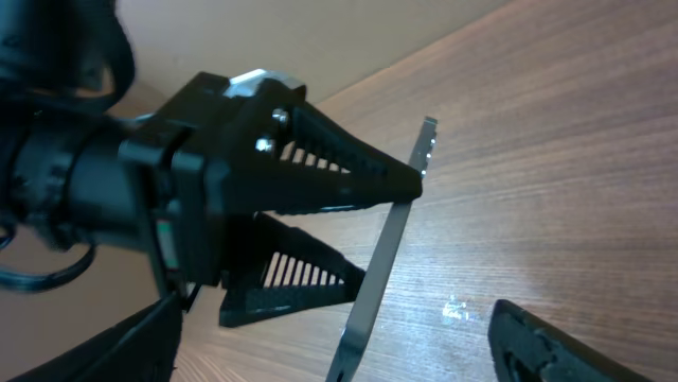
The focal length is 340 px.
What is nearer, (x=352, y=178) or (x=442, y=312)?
(x=352, y=178)

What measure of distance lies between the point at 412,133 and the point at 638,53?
224 mm

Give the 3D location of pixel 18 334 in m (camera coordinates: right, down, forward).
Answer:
(-0.584, 0.267, 0.629)

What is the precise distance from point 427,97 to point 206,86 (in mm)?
375

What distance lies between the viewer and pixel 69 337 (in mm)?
680

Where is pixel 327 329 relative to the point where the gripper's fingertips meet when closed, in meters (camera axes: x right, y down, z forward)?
(-0.008, 0.118, 0.282)

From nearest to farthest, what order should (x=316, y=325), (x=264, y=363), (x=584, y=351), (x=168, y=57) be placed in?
(x=584, y=351) → (x=316, y=325) → (x=264, y=363) → (x=168, y=57)

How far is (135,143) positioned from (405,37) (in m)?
0.49

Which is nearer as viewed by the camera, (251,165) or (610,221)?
(251,165)

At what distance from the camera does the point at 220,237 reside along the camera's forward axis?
0.14 m

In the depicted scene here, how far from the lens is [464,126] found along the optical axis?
1.251ft

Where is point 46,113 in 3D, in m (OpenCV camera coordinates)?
(-0.118, -0.031, 0.139)

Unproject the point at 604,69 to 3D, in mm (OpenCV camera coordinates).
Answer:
(233, -104, 295)

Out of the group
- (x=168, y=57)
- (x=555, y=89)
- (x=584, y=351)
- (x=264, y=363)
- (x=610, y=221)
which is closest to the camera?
(x=584, y=351)

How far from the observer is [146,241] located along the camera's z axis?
0.13 meters

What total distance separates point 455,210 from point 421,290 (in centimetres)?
8.3

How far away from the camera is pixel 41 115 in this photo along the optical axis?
137 millimetres

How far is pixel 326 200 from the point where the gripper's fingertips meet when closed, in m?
0.04

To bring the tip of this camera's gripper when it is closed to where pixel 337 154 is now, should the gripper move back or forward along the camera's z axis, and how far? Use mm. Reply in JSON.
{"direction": "forward", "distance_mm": 50}

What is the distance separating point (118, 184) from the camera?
0.13m

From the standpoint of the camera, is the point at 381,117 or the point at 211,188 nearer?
the point at 211,188

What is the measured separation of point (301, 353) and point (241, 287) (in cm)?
25.3

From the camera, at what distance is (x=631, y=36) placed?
0.958 ft

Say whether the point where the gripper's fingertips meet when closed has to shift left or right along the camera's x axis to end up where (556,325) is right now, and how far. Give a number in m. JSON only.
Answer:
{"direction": "right", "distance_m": 0.149}

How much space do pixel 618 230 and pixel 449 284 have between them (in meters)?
0.13

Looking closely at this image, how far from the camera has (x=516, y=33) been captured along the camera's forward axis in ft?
1.30

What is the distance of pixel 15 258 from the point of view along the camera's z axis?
2.030 ft
